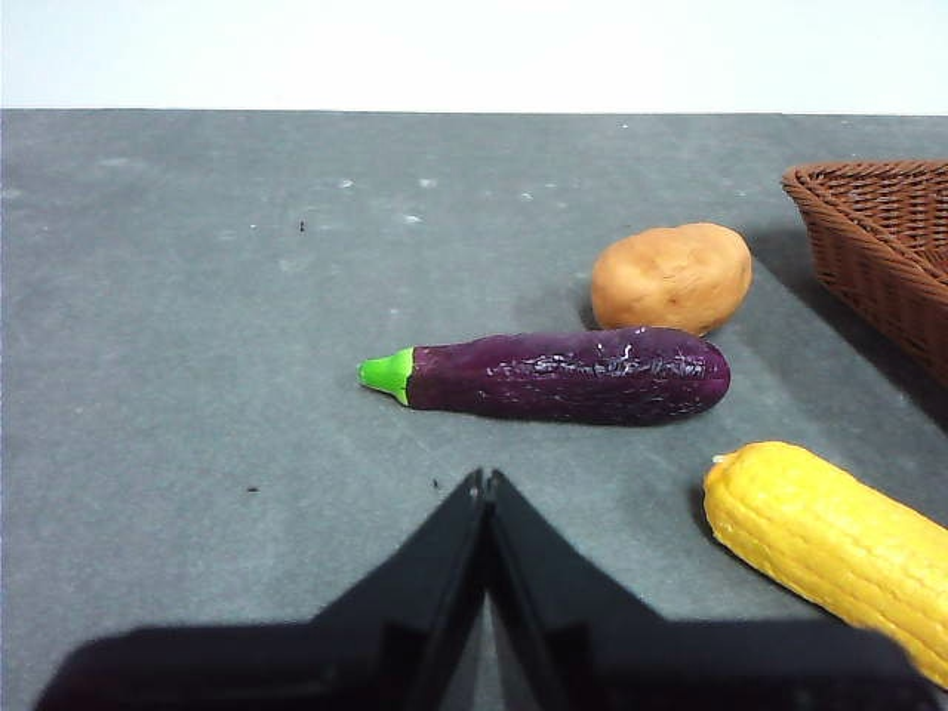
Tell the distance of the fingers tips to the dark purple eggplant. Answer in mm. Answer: 168
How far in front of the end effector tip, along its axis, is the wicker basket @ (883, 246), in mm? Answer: 228
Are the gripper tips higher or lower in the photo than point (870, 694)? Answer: higher
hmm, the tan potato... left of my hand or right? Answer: right
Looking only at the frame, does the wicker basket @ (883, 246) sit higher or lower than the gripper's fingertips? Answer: higher
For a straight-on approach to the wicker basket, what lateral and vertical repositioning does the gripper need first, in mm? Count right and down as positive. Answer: 203, -3
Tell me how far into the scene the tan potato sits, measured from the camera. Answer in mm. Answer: 338
